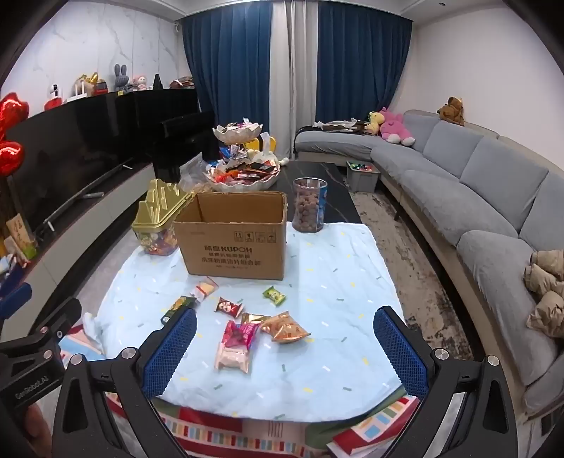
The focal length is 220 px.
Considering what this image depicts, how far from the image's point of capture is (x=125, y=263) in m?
0.514

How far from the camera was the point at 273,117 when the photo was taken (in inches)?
94.04

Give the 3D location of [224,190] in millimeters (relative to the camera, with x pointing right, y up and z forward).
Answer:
(-204, 174, 692)

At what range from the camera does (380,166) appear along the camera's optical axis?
5.431 ft

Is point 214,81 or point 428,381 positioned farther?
point 214,81

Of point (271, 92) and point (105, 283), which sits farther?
point (271, 92)

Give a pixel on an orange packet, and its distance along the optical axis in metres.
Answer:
(286, 328), 0.343 metres

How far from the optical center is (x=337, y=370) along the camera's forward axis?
0.313 meters

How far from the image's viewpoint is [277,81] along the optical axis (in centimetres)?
211.2

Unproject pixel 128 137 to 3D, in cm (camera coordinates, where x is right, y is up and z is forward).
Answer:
(-145.0, 96.9, 145.3)

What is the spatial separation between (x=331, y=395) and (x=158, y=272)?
1.605 ft

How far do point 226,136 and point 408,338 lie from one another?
818 millimetres

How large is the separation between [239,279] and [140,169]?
1.621 metres

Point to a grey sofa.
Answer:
(476, 197)

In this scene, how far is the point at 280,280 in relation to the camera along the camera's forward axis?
485 mm

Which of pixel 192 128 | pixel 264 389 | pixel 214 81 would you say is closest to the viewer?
pixel 264 389

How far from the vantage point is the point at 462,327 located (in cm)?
72.1

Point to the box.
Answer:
(234, 240)

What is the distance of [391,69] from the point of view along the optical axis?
1.877 meters

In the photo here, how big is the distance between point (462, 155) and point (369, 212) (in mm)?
997
